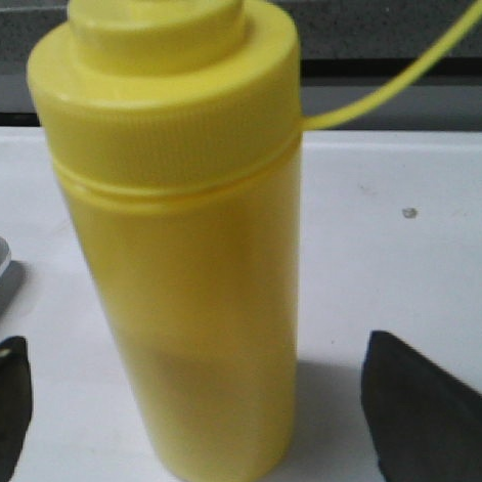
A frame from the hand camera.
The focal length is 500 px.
In the wrist camera image, what side-to-side and up-down translation aligns the tool tip with the bottle at pixel (167, 102)? [centimeters]
Needs 0.9 centimeters to the left and 6.1 centimeters up to point at the bottle at pixel (167, 102).
I want to know how far the bottle at pixel (167, 102) is from the camera. [centimeters]
About 9.3 centimeters from the camera.
